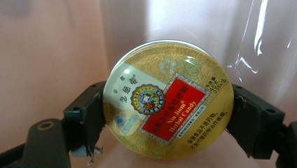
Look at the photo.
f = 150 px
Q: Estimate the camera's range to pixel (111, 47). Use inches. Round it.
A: roughly 5 in
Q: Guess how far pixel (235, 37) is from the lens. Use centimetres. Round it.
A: roughly 11 cm
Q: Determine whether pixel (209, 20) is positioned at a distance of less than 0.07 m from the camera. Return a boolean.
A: false
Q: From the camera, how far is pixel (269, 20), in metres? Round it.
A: roughly 0.10 m
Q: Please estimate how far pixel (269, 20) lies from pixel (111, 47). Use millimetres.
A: roughly 113 mm
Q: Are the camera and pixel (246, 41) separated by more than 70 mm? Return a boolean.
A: true
